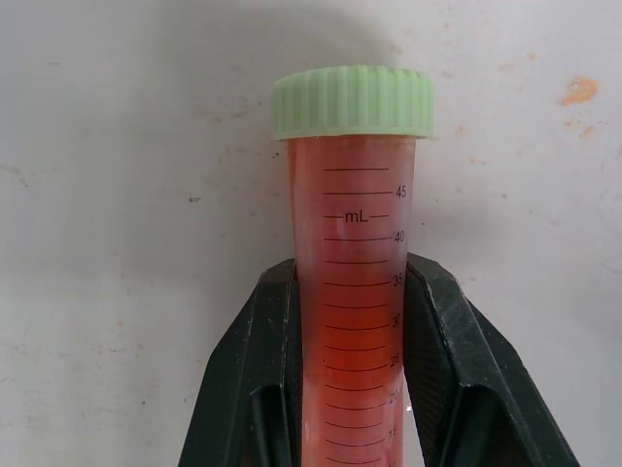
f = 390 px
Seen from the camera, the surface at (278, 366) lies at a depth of 6 cm.
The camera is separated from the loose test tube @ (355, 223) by 8 cm.
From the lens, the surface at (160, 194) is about 10 cm away.
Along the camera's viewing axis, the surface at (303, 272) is 9 cm out.
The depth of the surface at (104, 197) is 10 cm.
